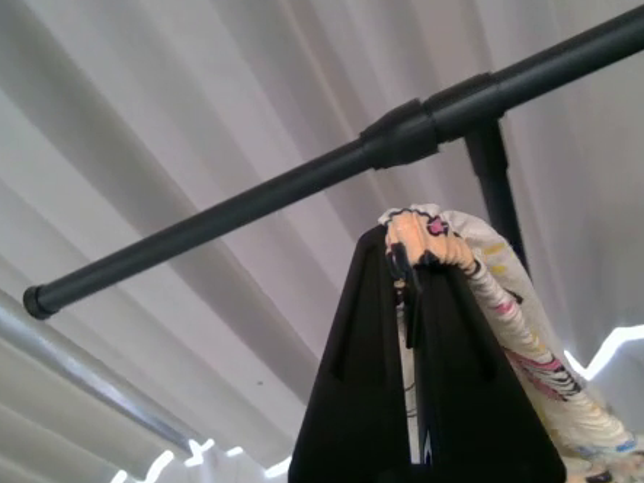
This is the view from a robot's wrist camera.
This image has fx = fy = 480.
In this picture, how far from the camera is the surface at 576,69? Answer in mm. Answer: ~232 mm
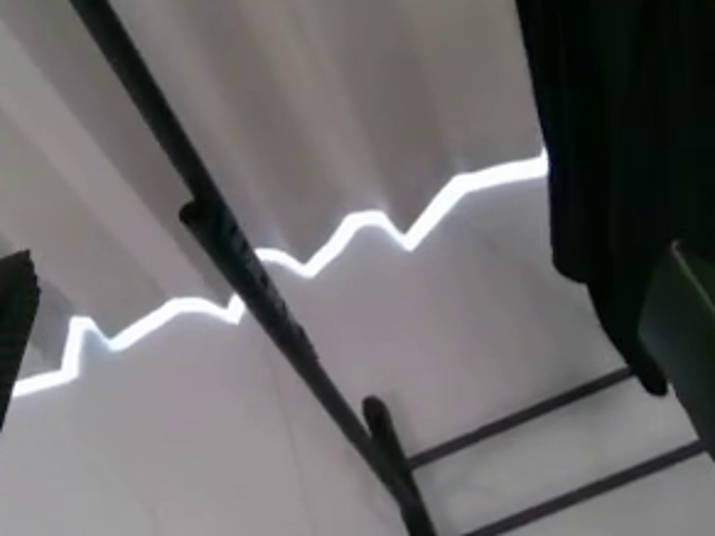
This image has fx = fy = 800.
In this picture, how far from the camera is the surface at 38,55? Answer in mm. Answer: ~1029 mm
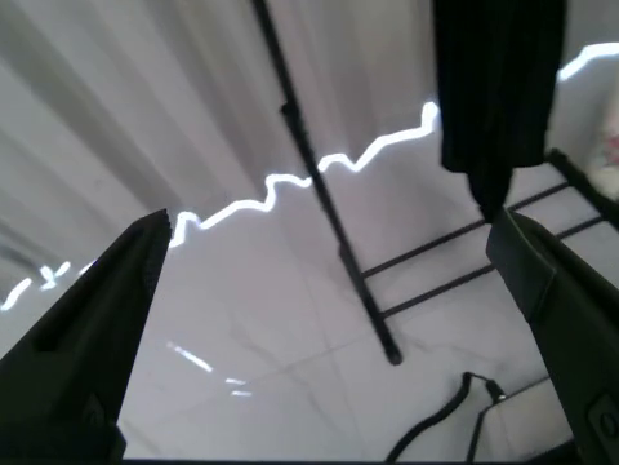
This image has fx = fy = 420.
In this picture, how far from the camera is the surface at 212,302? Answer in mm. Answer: ~1369 mm
